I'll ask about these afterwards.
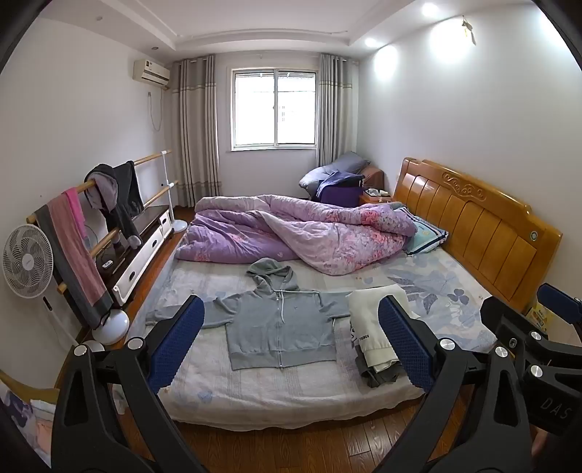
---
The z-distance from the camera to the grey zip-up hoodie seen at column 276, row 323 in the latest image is 95 centimeters.
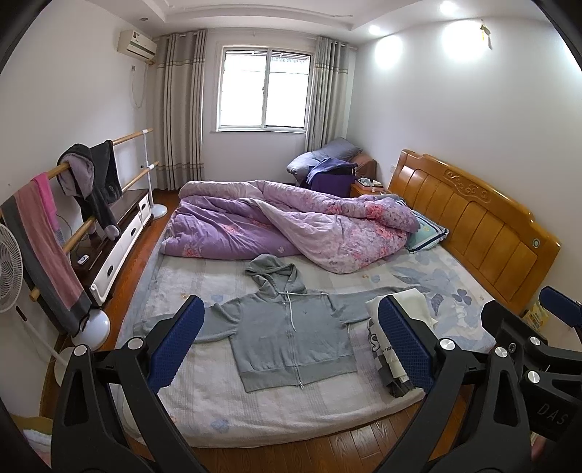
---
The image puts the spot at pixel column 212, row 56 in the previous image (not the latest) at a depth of 251 centimeters.
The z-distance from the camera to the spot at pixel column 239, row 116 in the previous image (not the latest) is 326 centimeters.
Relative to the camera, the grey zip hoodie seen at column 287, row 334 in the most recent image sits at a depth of 82 centimeters.
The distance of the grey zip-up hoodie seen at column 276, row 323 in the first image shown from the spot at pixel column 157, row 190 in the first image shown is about 284 centimeters.
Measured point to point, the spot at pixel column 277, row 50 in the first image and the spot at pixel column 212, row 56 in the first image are 104 centimeters apart.
